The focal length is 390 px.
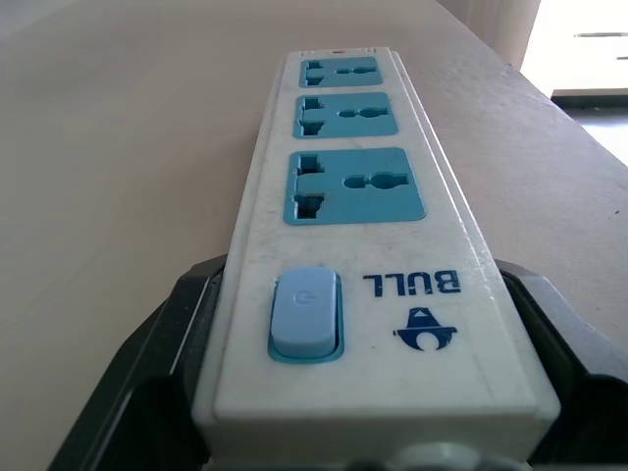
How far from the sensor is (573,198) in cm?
15.8

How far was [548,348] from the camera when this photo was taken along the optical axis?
0.207ft

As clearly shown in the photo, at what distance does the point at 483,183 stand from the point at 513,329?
0.114m

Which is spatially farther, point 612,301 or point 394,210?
point 612,301

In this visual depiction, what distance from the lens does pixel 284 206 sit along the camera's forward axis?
0.092m

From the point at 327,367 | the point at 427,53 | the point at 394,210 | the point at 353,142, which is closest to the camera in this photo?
the point at 327,367

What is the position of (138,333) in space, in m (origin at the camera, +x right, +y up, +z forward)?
(-0.030, -0.017, 0.067)

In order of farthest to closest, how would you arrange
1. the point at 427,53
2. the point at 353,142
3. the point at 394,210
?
the point at 427,53 → the point at 353,142 → the point at 394,210

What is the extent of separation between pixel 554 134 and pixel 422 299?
0.567ft

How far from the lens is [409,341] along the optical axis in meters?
0.065

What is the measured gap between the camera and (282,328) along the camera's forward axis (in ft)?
0.209

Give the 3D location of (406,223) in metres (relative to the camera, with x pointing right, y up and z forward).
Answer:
(0.020, 0.003, 0.085)

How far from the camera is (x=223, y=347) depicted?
0.217 feet

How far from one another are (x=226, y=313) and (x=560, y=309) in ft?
0.196

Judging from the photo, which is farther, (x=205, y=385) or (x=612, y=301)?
(x=612, y=301)

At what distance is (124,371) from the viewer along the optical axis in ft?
0.198

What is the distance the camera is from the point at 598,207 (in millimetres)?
153

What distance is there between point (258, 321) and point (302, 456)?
0.077 feet

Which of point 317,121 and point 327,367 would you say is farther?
point 317,121

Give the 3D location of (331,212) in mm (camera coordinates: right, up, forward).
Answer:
(4, 6, 89)

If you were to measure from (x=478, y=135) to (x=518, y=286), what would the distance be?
142 millimetres

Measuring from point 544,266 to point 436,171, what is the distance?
6.1cm

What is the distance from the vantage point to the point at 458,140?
19.3 cm
